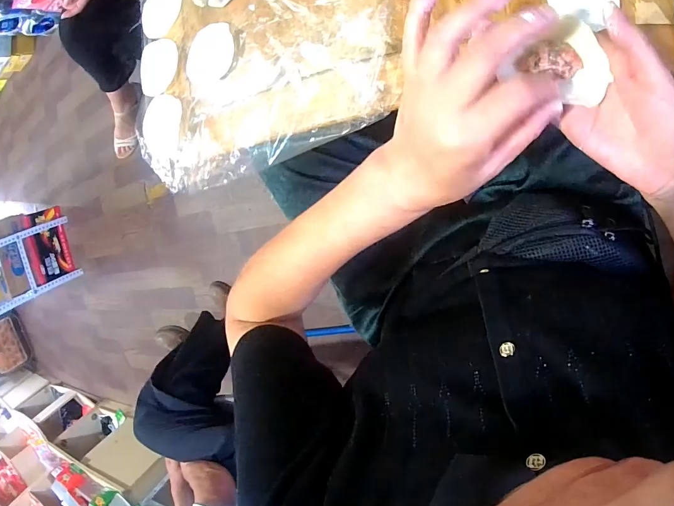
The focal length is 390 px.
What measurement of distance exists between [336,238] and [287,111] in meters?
0.160

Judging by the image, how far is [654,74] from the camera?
0.462 ft

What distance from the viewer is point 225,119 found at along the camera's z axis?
41.2cm

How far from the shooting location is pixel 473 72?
0.173 meters

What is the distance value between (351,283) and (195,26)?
392mm

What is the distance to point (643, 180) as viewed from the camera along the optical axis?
0.191 metres

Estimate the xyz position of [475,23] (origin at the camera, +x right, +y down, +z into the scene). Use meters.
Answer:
(0.065, -0.116, 0.162)

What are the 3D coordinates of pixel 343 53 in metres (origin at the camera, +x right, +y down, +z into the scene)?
(-0.001, -0.189, 0.336)

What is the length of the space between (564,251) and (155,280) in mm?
1542

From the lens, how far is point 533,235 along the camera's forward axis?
325 millimetres

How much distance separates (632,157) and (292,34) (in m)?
0.331

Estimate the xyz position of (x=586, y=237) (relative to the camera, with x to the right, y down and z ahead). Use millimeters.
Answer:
(226, -13, 302)

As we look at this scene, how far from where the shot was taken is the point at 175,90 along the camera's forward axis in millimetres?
428

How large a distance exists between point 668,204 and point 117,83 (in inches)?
41.80

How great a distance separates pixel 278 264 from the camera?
13.43 inches

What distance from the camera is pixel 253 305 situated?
358 mm

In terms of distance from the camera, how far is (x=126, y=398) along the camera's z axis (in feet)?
7.077
